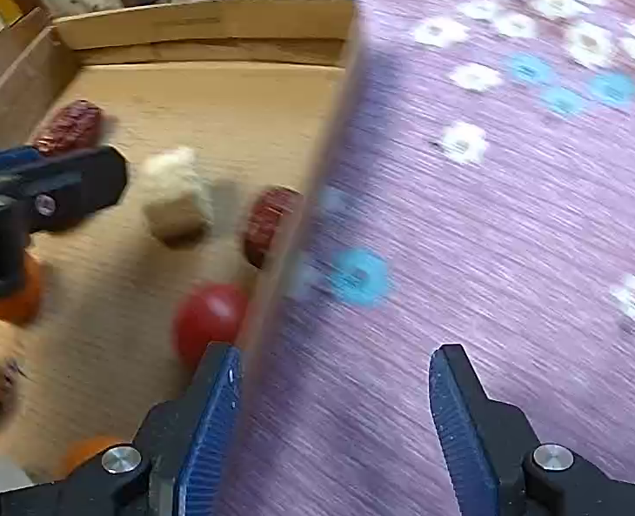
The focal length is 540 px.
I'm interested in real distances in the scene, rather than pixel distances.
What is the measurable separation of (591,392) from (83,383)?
0.593 feet

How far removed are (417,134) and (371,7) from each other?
107 mm

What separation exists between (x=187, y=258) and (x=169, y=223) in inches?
0.68

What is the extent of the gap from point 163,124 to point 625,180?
21.7 cm

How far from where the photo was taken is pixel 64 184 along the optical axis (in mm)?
129

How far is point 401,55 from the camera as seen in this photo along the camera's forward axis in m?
0.25

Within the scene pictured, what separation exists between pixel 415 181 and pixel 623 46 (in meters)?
0.12

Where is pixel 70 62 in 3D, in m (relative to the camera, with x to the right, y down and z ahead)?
(-0.161, -0.124, 0.304)

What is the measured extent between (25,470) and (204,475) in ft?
0.44

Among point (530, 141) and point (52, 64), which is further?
point (52, 64)

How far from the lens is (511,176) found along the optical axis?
198 millimetres

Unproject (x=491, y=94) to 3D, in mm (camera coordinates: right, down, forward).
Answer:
(78, -72, 223)

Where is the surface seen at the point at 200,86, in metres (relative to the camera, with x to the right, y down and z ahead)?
(-0.063, -0.090, 0.270)

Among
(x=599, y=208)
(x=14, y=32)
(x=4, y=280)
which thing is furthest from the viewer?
(x=14, y=32)

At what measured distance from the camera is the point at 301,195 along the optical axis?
178 mm

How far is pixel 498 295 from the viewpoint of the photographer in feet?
0.57

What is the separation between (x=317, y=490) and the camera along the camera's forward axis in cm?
15.7

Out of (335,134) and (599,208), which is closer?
(599,208)

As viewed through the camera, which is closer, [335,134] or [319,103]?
[335,134]

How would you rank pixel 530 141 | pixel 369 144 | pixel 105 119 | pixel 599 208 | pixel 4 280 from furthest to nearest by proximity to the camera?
pixel 105 119 > pixel 369 144 > pixel 530 141 > pixel 599 208 > pixel 4 280

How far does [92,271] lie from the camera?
21.9cm

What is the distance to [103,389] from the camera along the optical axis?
188 millimetres

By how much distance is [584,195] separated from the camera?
0.603ft
